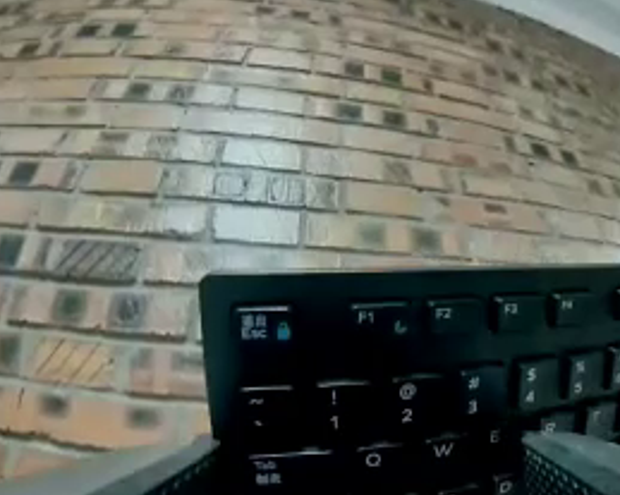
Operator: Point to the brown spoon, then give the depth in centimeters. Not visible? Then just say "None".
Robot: None
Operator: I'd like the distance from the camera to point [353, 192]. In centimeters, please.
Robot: about 50.5cm
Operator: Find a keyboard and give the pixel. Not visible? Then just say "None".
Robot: [384, 426]
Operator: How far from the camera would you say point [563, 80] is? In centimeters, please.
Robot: about 77.9cm
